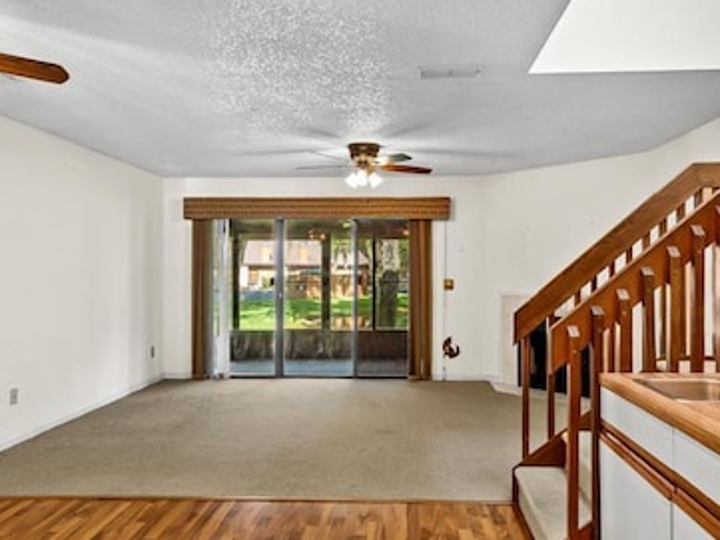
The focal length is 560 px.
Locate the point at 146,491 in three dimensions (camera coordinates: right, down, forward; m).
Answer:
(-1.26, 1.31, 3.48)

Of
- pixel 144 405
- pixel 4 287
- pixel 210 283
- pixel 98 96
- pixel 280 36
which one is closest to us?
pixel 280 36

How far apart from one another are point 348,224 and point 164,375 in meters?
2.83

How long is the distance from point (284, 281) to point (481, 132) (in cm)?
336

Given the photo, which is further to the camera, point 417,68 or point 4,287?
point 4,287

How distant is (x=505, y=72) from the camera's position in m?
3.04

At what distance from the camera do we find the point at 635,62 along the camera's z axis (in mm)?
3027

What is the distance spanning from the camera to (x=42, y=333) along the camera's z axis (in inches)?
186

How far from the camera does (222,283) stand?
6.94 metres

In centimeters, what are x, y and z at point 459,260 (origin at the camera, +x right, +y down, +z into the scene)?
(120, -13, 656)

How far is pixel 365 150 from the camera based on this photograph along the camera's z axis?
15.0ft

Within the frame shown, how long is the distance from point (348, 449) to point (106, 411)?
253 cm

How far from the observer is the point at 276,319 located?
680 cm

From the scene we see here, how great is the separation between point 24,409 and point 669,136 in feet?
18.2

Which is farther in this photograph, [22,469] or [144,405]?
[144,405]

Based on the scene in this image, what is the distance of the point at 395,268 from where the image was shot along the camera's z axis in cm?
690

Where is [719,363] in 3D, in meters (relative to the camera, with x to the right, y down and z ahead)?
(1.48, 0.38, 2.21)

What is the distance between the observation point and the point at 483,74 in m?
3.07

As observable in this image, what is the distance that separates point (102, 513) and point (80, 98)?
8.25ft

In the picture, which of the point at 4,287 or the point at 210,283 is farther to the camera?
the point at 210,283

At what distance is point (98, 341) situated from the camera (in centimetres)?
553

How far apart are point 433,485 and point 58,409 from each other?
3.33 meters

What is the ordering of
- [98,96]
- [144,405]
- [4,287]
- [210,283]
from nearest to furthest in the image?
1. [98,96]
2. [4,287]
3. [144,405]
4. [210,283]
